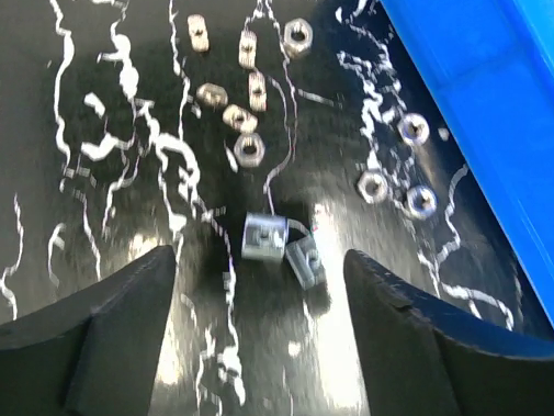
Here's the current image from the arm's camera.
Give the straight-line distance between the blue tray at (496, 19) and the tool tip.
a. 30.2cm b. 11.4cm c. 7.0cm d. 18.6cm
b
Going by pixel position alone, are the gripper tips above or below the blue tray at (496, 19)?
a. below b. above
a
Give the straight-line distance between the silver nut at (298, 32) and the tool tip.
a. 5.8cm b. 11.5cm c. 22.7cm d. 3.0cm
b
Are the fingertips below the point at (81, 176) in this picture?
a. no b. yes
b
